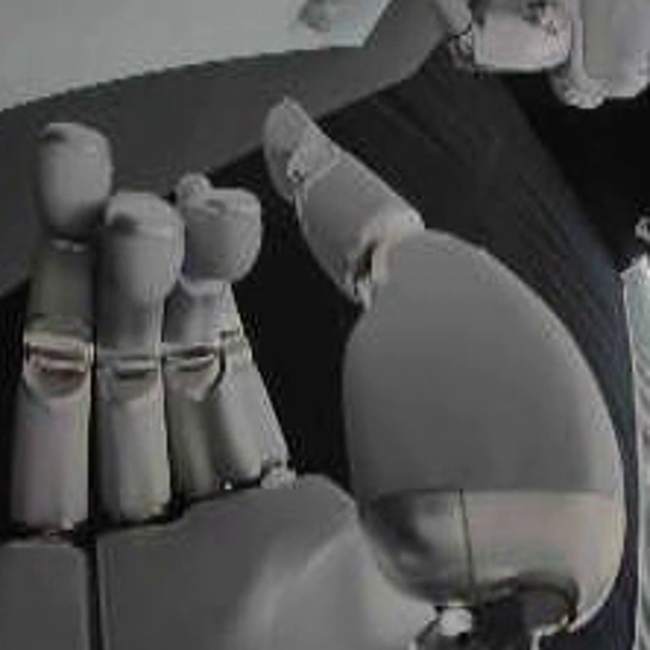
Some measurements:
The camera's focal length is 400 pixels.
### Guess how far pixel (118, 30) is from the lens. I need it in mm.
141 mm

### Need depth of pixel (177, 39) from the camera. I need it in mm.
176 mm

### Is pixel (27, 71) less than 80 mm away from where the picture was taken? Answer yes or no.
no

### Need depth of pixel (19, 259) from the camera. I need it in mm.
208 mm

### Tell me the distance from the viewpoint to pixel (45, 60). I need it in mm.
121 mm

